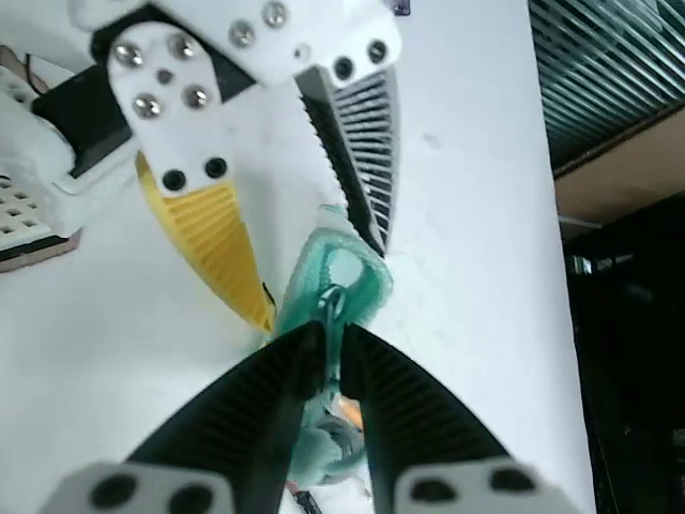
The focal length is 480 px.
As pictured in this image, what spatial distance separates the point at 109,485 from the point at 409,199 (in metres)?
0.365

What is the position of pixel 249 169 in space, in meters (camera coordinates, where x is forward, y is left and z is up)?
(0.339, 0.073, 0.061)

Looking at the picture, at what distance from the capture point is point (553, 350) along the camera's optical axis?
48.8 centimetres

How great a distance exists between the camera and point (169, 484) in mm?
75

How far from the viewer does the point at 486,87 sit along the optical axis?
496 millimetres

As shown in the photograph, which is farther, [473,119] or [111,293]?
[473,119]

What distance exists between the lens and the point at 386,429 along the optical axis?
0.094m

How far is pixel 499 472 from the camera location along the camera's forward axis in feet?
0.256

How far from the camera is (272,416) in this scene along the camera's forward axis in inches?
3.88

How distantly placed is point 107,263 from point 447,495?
267 mm

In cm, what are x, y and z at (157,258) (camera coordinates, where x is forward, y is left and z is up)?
(30.2, 12.2, -0.1)

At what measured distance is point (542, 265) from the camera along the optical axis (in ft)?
1.639

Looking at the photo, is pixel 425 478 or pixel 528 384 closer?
pixel 425 478

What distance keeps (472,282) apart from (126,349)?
0.291m

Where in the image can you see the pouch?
(345, 280)

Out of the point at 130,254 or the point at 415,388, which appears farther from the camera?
the point at 130,254

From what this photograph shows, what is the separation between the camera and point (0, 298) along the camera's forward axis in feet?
0.837

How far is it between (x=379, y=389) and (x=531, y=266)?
0.421 m
